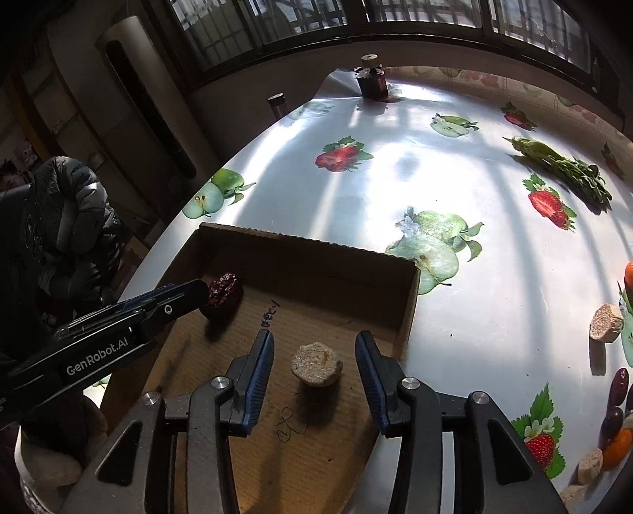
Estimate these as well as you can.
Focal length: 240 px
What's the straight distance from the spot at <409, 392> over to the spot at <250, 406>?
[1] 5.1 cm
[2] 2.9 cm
[1]
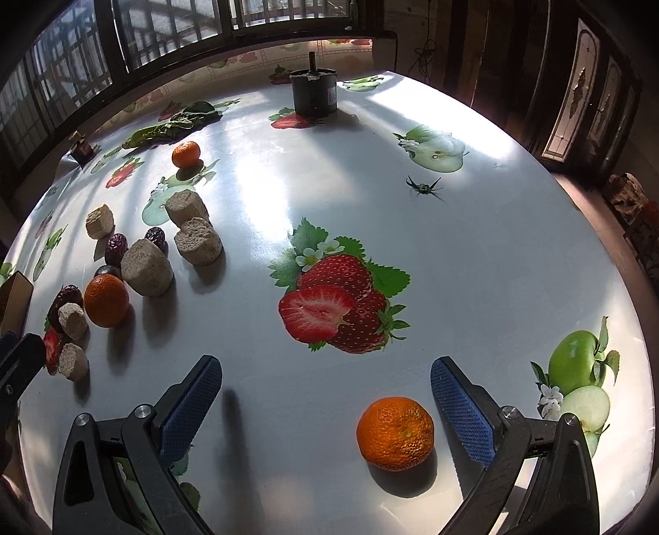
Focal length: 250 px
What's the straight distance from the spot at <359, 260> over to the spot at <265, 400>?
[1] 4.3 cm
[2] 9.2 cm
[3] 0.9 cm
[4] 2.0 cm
[2]
